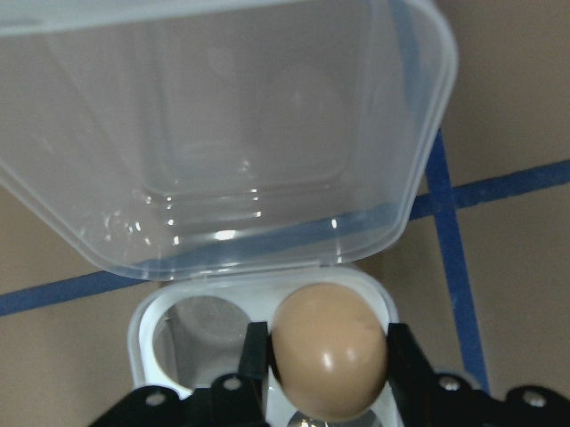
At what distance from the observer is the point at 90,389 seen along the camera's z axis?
193 mm

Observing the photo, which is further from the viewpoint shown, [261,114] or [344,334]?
[261,114]

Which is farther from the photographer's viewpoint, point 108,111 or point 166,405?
point 108,111

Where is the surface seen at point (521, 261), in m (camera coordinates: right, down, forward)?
(0.103, 0.021, 0.183)

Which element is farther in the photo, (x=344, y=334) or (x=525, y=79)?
(x=525, y=79)

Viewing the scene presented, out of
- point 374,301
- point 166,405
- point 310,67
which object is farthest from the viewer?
point 310,67

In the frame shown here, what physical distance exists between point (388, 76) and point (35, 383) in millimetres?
213

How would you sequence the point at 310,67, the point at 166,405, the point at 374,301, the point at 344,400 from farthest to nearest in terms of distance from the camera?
the point at 310,67 > the point at 374,301 > the point at 344,400 > the point at 166,405

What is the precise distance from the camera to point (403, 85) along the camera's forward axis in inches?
6.85

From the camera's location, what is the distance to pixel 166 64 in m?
0.169

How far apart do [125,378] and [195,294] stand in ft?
0.205

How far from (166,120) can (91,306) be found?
0.300 ft

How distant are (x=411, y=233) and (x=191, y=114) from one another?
108 mm

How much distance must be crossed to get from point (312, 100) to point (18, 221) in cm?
14.0

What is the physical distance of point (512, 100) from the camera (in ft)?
0.574

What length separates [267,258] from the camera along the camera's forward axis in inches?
6.78

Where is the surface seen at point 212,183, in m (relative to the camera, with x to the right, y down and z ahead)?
(-0.033, -0.013, 0.177)

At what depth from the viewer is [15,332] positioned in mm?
190

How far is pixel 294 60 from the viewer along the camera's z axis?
170 millimetres

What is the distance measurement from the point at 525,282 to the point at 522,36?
0.106 meters

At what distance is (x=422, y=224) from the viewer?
0.182m

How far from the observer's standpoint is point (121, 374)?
7.54 inches

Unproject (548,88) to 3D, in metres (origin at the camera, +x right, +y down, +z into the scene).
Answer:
(0.110, -0.053, 0.174)
